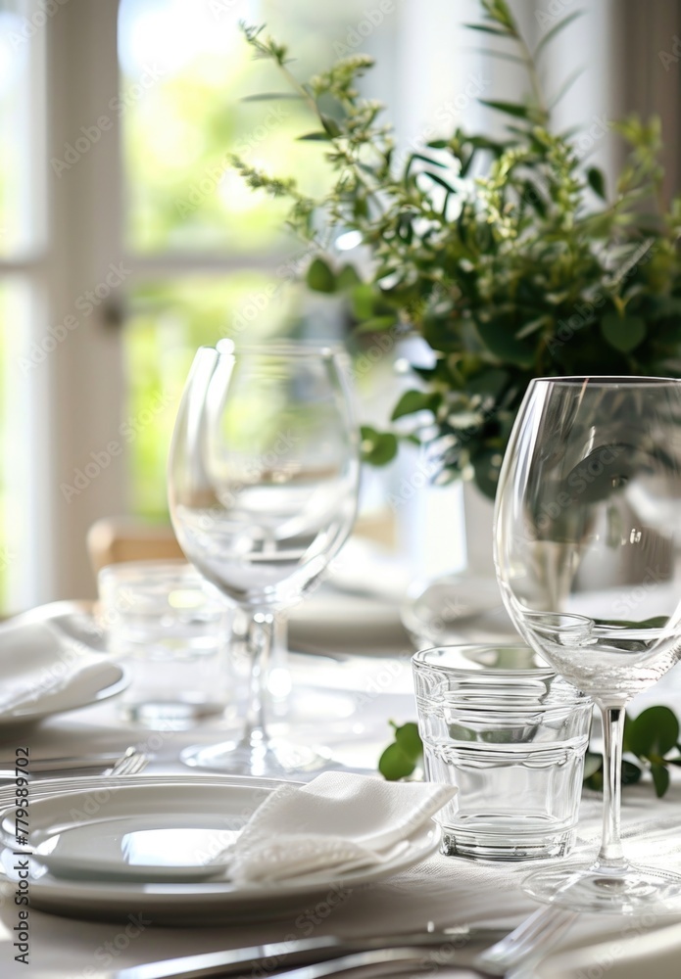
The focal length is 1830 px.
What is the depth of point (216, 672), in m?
1.103
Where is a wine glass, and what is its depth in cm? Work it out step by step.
Location: (263, 501)
Edges: (254, 771), (268, 346)
Apparent span = sqrt((268 - 254)^2 + (771 - 346)^2) = 425 px
Actual span: about 22.9 cm
Depth = focal length * actual span / apparent span = 1830 * 22.9 / 425 = 98.6 cm
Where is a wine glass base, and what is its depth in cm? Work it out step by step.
Location: (258, 758)
Edges: (179, 756), (336, 766)
Apparent span = sqrt((336 - 179)^2 + (766 - 756)^2) = 157 px
Actual span: about 8.0 cm
Depth = focal length * actual span / apparent span = 1830 * 8.0 / 157 = 93.2 cm
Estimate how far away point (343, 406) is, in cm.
99.3
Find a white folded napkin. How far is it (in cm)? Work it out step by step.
Location: (331, 826)
Edges: (218, 858), (455, 791)
Apparent span = sqrt((455 - 218)^2 + (858 - 791)^2) = 246 px
Actual span: about 9.9 cm
Depth = focal length * actual span / apparent span = 1830 * 9.9 / 246 = 73.6 cm
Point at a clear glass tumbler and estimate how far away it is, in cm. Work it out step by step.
Location: (502, 749)
Edges: (472, 645), (533, 859)
Apparent span = sqrt((533 - 472)^2 + (859 - 645)^2) = 223 px
Actual span: about 9.7 cm
Depth = focal length * actual span / apparent span = 1830 * 9.7 / 223 = 79.6 cm
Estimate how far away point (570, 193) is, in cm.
103.3
